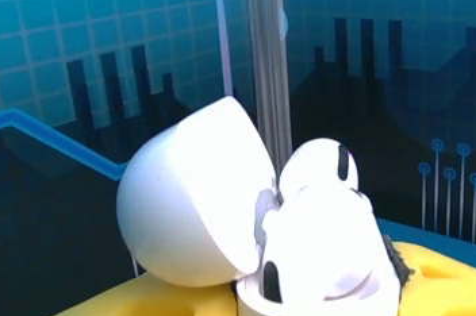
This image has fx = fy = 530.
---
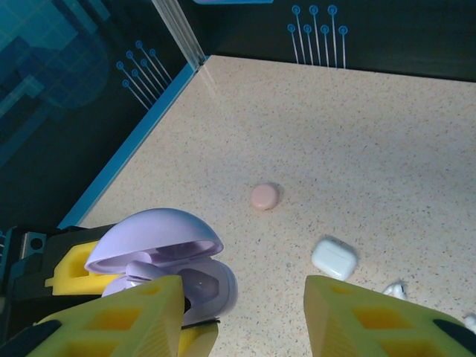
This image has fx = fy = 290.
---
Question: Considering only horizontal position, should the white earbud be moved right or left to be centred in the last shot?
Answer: left

